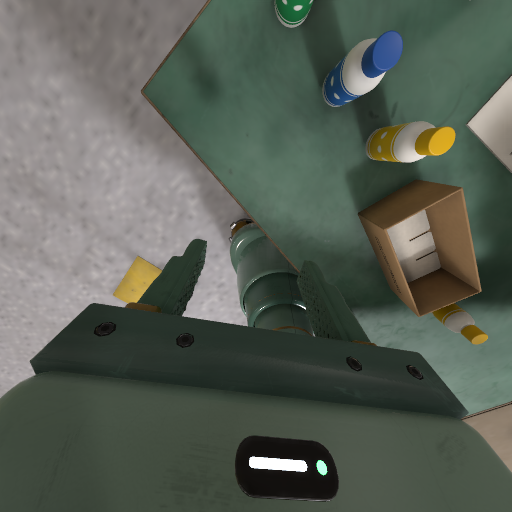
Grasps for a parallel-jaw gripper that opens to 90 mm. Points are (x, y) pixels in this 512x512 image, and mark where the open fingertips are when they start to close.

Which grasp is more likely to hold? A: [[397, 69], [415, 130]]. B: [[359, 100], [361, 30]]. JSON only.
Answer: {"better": "B", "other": "misses"}

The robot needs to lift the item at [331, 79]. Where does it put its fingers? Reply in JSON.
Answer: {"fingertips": [[352, 31], [374, 101]]}

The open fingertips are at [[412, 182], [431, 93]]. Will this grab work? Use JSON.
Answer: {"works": true}

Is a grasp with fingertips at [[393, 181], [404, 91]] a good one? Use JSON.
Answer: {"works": false, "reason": "slips"}

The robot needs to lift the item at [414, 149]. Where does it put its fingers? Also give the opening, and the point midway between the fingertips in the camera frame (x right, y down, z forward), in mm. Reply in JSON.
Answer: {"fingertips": [[405, 172], [423, 108]], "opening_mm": 58, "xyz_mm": [163, -117, 208]}

